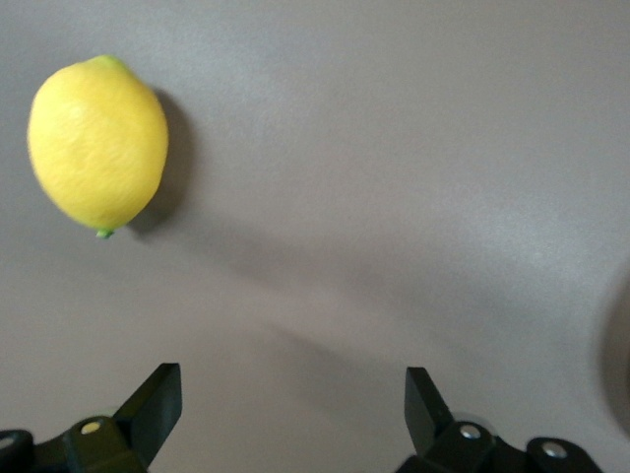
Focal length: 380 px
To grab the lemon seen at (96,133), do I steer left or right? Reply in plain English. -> For alignment with the lemon seen at (96,133), the direction of travel is left.
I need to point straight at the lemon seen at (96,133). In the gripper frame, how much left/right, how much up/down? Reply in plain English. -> The alignment correction needed for the lemon seen at (96,133) in the gripper's frame is 0.098 metres left and 0.112 metres up.
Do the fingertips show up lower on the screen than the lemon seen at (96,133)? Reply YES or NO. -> YES.
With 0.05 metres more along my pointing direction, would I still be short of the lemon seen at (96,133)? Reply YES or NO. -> NO
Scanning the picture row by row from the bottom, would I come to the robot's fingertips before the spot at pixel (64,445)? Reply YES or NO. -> NO.
